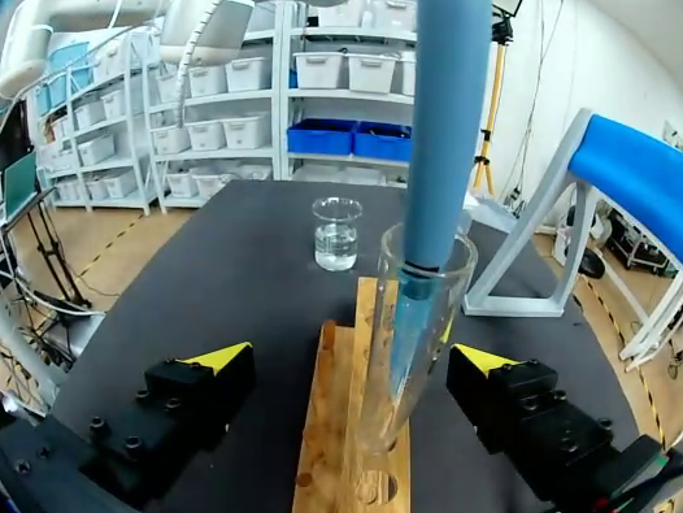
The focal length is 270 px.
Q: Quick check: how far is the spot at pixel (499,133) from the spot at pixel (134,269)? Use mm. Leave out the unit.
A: 3014
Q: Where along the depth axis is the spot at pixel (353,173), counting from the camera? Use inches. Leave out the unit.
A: 79
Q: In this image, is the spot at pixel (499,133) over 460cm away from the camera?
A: no
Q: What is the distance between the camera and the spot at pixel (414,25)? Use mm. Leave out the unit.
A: 1179
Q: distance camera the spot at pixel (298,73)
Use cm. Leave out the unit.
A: 137
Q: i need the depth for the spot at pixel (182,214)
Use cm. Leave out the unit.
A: 207
